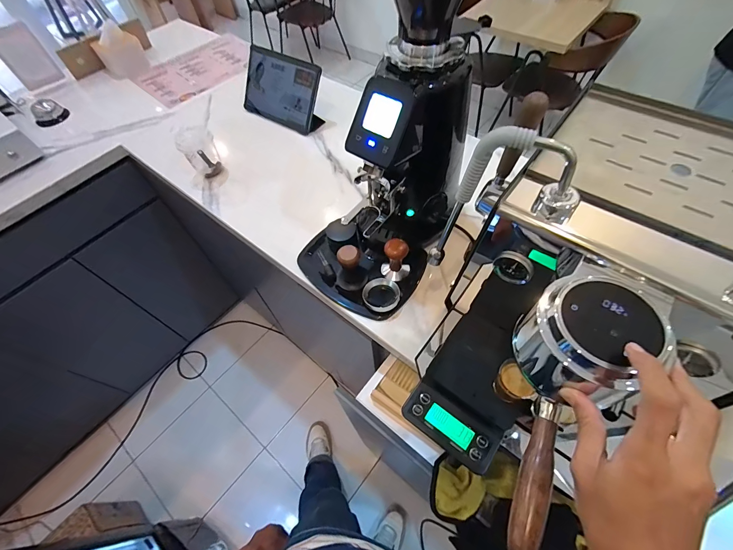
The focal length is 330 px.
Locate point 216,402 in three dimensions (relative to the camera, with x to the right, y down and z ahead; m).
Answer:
(-0.664, 0.565, 1.467)

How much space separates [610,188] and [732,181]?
121 mm

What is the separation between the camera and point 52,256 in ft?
3.06

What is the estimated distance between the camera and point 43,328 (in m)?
1.02

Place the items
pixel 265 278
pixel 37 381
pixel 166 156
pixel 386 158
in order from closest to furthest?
pixel 386 158 < pixel 166 156 < pixel 37 381 < pixel 265 278

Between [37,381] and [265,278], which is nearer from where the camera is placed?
[37,381]

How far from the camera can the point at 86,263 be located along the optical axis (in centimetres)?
102.5

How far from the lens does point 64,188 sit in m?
0.87

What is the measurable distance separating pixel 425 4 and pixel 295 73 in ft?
1.77

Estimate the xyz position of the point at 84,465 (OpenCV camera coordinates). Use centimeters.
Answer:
(-115.8, 78.2, 136.3)

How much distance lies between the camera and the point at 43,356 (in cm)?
106.5

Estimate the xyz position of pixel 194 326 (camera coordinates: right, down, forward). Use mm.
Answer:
(-796, 237, 1538)

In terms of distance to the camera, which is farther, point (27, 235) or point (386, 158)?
point (27, 235)

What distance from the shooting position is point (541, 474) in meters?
0.32

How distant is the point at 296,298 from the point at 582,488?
4.629 feet

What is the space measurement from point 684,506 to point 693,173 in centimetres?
33.5

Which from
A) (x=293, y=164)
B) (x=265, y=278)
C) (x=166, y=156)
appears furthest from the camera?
(x=265, y=278)

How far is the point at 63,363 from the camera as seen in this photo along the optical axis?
3.728 feet

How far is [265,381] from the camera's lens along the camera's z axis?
1.50 meters

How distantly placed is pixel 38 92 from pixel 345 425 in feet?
5.19

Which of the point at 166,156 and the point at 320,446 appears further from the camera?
the point at 320,446

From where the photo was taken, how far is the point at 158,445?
1363 millimetres

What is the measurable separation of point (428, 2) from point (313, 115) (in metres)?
0.54
